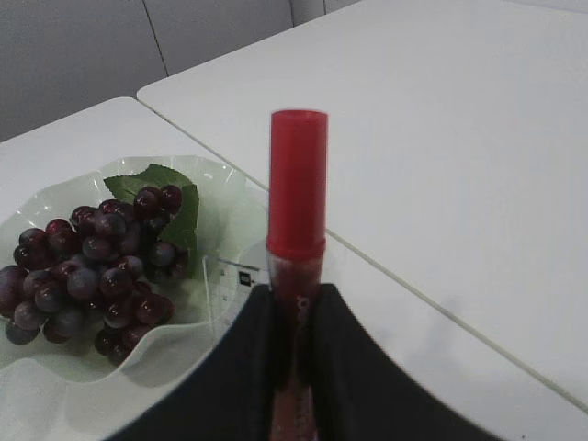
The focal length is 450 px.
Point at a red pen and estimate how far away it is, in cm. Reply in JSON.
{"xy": [299, 130], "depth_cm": 9.6}
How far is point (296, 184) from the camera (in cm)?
9.9
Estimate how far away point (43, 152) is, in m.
0.569
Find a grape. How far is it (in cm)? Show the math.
Pixel: (83, 280)
Edges: (83, 267), (83, 299)
Apparent size = 299 - 267 = 32 px
Real size ≈ 2.0 cm
Distance = focal length * real size / apparent size = 450 * 2.0 / 32 = 28.1 cm
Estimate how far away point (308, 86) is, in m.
0.614
